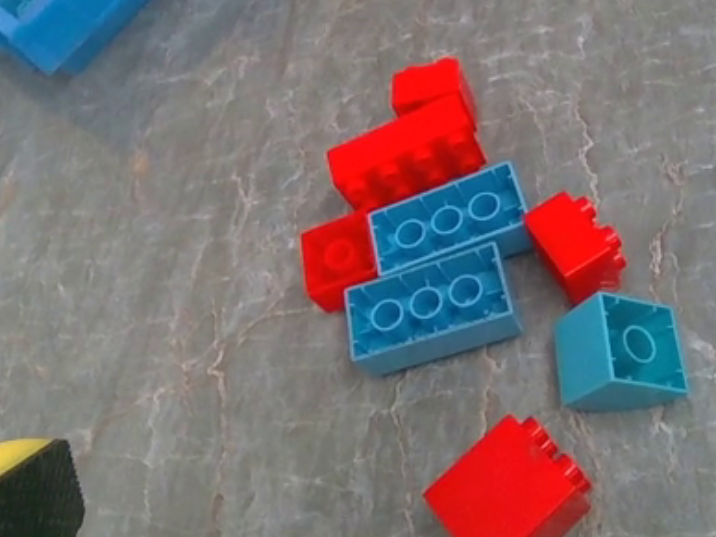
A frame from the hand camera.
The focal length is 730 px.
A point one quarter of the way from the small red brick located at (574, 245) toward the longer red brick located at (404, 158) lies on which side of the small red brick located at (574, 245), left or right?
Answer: left
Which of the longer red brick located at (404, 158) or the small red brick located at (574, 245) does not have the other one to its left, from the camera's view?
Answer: the longer red brick
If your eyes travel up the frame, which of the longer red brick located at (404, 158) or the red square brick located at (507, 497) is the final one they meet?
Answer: the longer red brick
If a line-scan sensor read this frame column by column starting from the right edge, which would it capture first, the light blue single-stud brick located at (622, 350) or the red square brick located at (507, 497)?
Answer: the light blue single-stud brick
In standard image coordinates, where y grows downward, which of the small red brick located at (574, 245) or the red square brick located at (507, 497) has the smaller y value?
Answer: the small red brick
